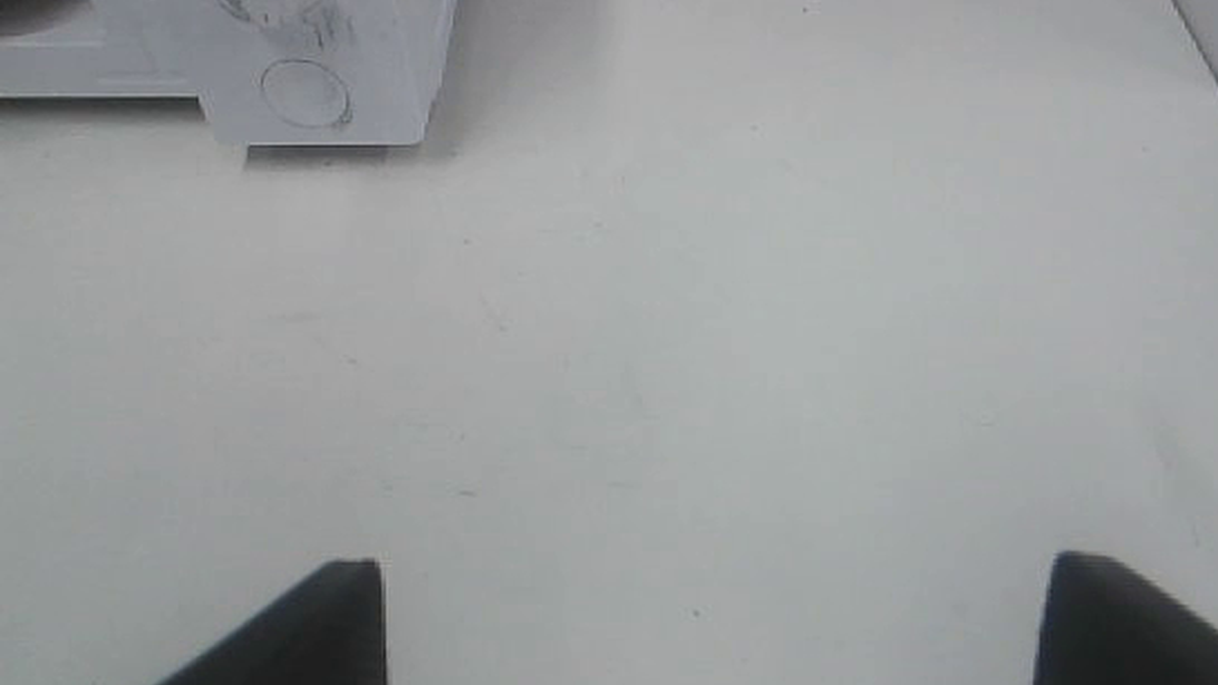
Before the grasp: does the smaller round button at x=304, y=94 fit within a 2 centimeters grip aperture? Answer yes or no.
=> no
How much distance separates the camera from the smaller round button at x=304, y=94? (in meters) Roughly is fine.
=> 0.48 meters
